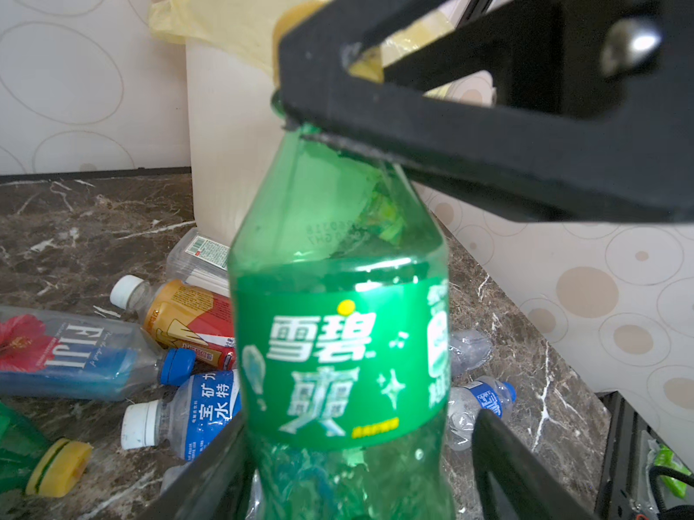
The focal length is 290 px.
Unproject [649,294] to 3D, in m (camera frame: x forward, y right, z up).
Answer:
(0.500, 0.559, -0.059)

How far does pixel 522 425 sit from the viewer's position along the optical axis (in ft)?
1.394

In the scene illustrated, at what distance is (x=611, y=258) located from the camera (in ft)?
1.736

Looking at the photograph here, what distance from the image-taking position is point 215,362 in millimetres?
297

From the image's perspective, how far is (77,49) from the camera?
1.126 ft

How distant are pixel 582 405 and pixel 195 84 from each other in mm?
730

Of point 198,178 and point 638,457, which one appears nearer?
point 198,178

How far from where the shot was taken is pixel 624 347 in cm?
54.5

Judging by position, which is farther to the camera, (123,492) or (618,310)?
(618,310)

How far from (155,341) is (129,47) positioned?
13.03 inches

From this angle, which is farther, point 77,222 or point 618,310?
point 618,310

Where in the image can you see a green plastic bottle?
(339, 360)

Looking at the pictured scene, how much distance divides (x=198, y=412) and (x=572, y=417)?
0.574 m

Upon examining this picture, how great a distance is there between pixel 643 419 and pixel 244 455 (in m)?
0.820

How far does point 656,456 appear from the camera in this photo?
49.1cm

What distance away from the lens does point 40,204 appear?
13.97 inches

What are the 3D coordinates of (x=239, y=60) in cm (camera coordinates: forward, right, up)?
(22.4, -8.0, 14.0)

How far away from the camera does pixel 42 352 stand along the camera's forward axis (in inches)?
9.12
